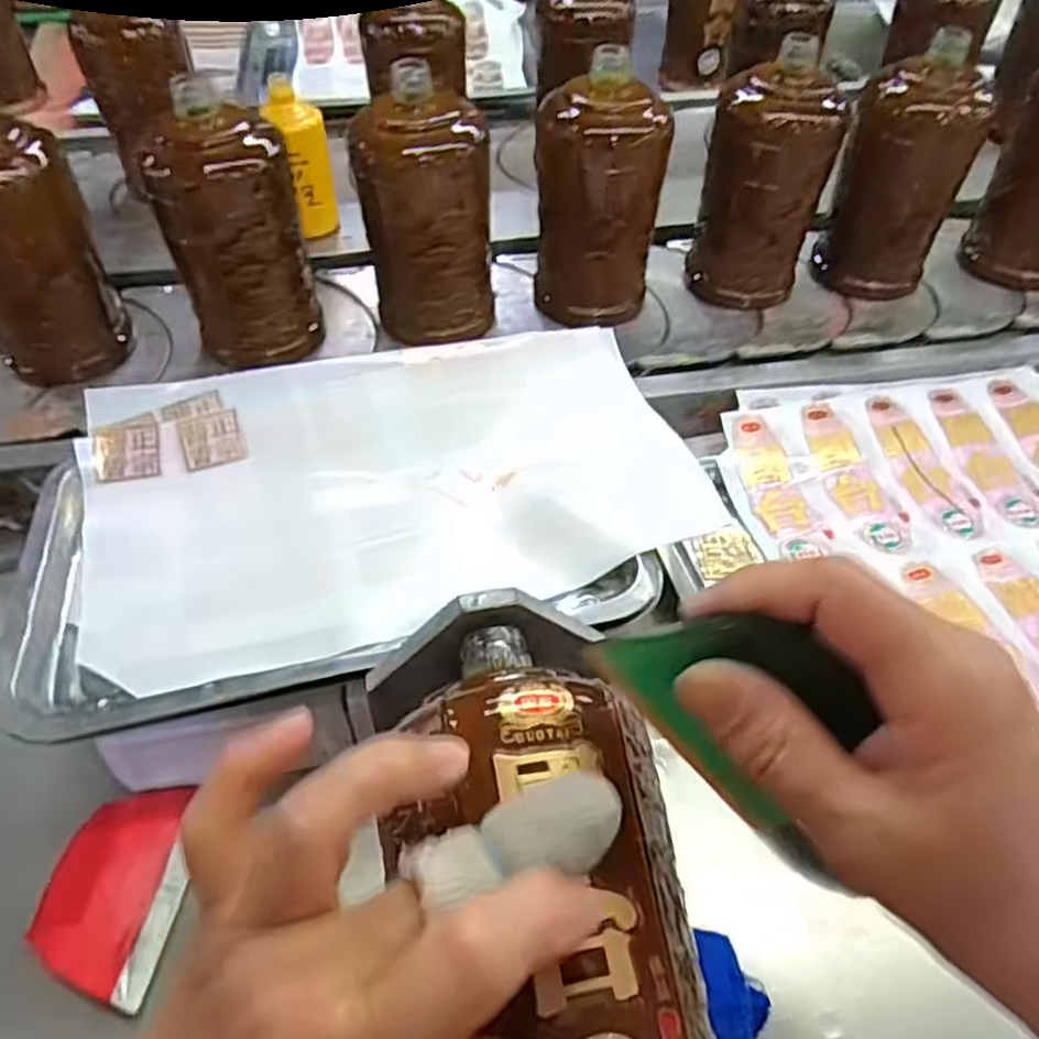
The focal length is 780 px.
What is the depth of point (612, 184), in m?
0.541
